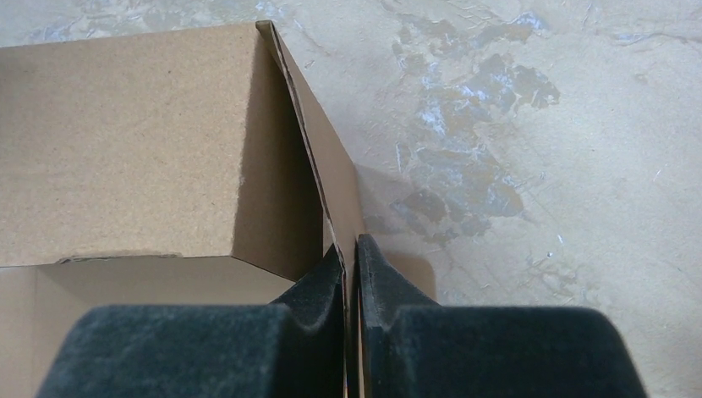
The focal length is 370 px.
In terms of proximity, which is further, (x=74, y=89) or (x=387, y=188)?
(x=387, y=188)

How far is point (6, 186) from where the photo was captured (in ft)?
0.27

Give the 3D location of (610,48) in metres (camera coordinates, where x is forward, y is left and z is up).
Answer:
(0.256, -0.184, 0.107)

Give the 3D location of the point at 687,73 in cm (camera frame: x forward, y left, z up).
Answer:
(24.6, -23.1, 8.6)

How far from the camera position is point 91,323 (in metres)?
0.03

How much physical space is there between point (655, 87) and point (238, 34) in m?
0.29

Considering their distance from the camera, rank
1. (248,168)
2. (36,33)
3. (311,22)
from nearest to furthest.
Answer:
1. (248,168)
2. (311,22)
3. (36,33)

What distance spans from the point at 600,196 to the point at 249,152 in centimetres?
25.1

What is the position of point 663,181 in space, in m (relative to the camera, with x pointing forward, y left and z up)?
(0.239, -0.209, 0.012)

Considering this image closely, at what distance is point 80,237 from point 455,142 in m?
0.23

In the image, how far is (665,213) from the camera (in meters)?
0.24

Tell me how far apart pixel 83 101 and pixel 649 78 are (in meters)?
0.32

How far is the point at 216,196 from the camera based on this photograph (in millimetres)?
77

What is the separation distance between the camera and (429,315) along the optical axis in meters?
0.03

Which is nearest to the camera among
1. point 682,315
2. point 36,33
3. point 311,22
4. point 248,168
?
point 248,168

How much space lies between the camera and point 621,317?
0.23 m

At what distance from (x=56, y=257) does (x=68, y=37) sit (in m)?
0.35

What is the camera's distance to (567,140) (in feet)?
0.83

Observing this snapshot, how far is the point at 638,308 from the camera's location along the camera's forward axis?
232 mm

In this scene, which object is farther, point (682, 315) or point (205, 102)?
point (682, 315)

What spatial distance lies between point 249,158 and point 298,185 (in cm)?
3.1

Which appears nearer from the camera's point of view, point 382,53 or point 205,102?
point 205,102

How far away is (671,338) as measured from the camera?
0.23 metres
